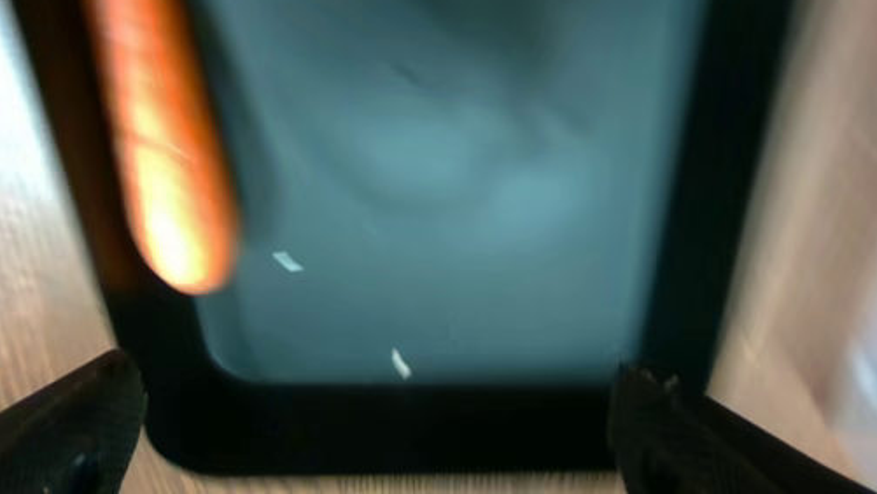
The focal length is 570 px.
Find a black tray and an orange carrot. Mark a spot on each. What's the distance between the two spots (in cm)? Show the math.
Black tray: at (709, 127), depth ~ 17.4 cm
Orange carrot: at (149, 91), depth ~ 16.7 cm
Offset in the image plane ~ 17.0 cm
Depth offset = 17.4 - 16.7 = 0.7 cm
Total distance = sqrt(offset in the image plane**2 + depth offset**2) = sqrt(17.0**2 + 0.7**2) = 17.0 cm
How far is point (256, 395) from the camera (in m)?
0.230
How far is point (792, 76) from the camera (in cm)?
16.9
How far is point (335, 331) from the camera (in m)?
0.219
